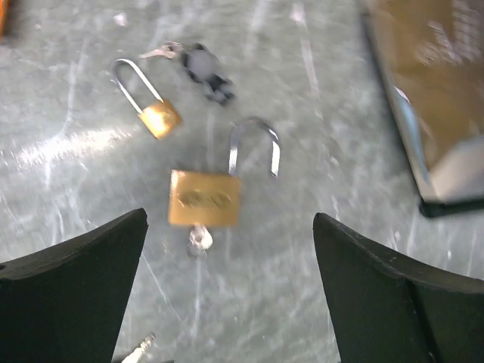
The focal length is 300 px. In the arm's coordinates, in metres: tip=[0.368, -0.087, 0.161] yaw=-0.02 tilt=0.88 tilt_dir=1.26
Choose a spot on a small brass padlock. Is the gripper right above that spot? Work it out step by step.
Small brass padlock: at (204, 200)
Going straight down, the gripper lands at: (188, 194)
Error right in the image ≈ 0.015 m
Error up in the image ≈ -0.005 m
Image right, in the arm's axes = (cos(yaw), sin(yaw)) = (cos(-0.02), sin(-0.02)) = (1.000, -0.020)
Image up, in the arm's axes = (-sin(yaw), cos(yaw)) = (0.020, 1.000)
Move = error right × image right + error up × image up = 0.015 × (1.000, -0.020) + (-0.005) × (0.020, 1.000) = (0.015, -0.005) m
Goal = tip + move = (0.368, -0.087) + (0.015, -0.005) = (0.383, -0.092) m
Length of the move = √(0.015² + (-0.005)²) = 0.016 m
Lined up (within 0.02 m)? 0.016 < 0.02, so yes
